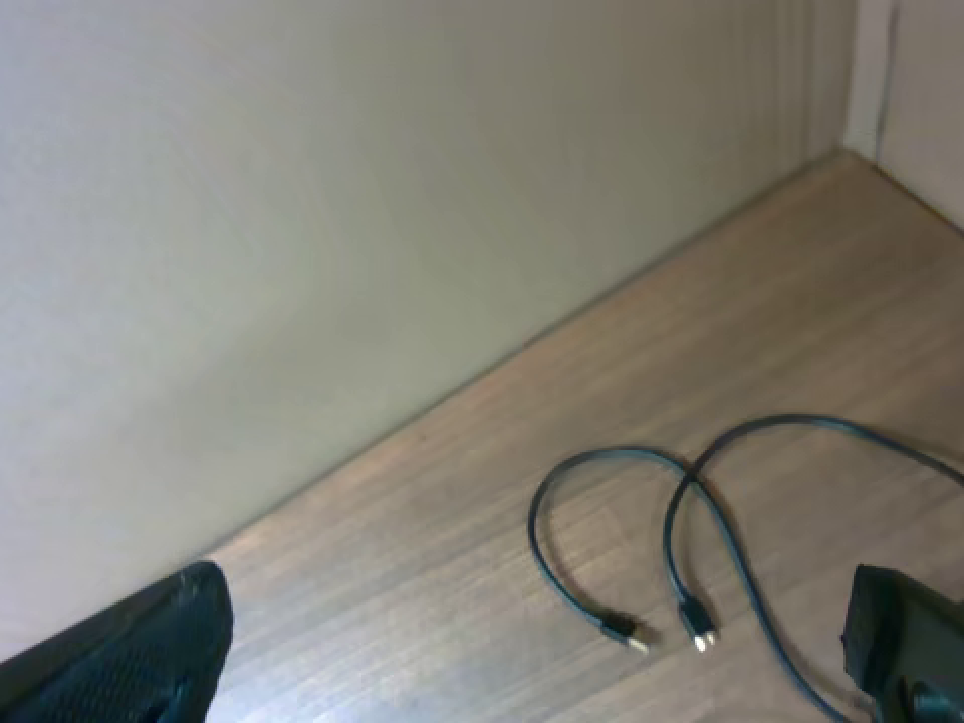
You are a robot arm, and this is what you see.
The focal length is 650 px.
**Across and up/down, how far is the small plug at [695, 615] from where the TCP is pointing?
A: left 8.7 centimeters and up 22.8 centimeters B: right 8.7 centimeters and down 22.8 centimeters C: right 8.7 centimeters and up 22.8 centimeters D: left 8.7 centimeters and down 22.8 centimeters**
B: right 8.7 centimeters and down 22.8 centimeters

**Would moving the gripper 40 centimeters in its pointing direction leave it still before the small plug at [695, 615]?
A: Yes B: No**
B: No

